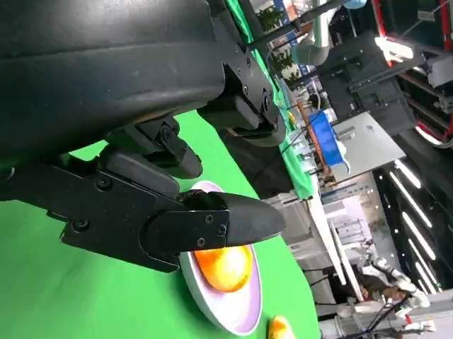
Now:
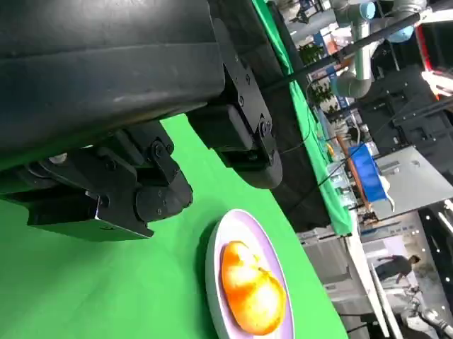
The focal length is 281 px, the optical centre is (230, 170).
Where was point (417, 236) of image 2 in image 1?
[371, 194]
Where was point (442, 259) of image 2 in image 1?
[392, 214]
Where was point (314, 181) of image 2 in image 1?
[277, 150]
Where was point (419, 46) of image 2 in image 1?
[374, 11]
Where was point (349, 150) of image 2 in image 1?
[309, 118]
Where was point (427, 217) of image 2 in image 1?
[380, 177]
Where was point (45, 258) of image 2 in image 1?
[21, 241]
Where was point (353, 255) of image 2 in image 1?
[315, 216]
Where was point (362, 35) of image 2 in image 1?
[320, 2]
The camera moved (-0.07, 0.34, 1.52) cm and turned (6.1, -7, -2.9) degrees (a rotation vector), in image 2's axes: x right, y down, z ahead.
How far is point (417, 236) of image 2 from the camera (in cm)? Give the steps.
Match in image 1: (371, 194)
Lens distortion: small
Without the rotation = (371, 194) rotated by (-6.1, 7, 2.9) degrees = (418, 236)
Disparity in x = 418 − 417 = 1 px, too small to triangulate
Depth ≈ 557.3 cm
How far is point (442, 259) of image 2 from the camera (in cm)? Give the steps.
Match in image 1: (392, 214)
Lens distortion: small
Without the rotation = (392, 214) rotated by (-6.1, 7, 2.9) degrees = (443, 261)
Disparity in y = 261 − 259 = 2 px, too small to triangulate
Depth ≈ 528.9 cm
